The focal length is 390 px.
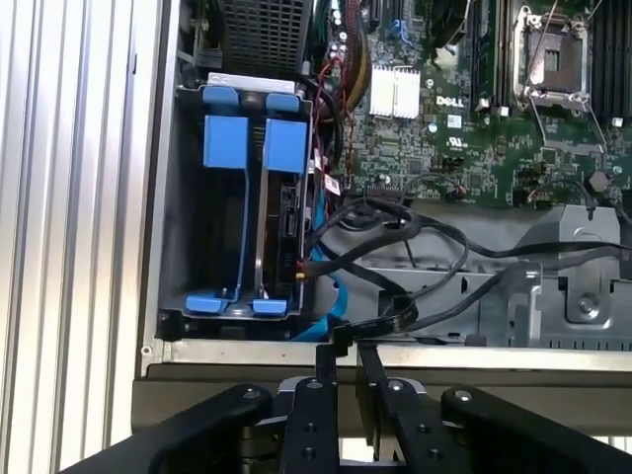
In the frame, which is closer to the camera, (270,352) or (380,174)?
(270,352)

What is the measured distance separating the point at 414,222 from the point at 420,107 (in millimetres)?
106

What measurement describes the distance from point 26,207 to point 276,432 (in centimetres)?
33.0

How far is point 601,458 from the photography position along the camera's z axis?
0.251 feet

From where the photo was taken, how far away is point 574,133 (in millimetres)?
372

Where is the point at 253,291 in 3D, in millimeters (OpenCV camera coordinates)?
(-35, 28, 224)

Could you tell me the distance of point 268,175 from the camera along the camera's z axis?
20.2cm

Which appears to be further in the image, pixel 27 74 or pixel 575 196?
pixel 575 196

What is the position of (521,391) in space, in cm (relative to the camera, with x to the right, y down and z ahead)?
(10.4, 7.5, 19.5)

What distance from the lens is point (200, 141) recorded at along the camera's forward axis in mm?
248

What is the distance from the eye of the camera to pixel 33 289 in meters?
0.320

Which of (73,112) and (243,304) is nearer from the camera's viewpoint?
(243,304)

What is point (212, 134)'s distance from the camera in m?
0.194

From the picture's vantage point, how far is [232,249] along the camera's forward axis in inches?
12.97

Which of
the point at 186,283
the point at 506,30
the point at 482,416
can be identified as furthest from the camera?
the point at 506,30

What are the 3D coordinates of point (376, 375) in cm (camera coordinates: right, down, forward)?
(1.9, 4.2, 12.4)

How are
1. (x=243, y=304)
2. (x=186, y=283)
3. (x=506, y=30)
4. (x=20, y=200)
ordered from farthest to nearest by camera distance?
(x=506, y=30) > (x=20, y=200) > (x=186, y=283) > (x=243, y=304)

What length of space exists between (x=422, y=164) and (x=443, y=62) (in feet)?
0.320

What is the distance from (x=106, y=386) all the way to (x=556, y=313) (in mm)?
356

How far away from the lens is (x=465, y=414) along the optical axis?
0.098m

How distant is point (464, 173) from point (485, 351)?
206mm

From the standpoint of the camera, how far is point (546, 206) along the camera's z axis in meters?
0.365

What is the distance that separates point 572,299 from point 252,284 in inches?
8.95
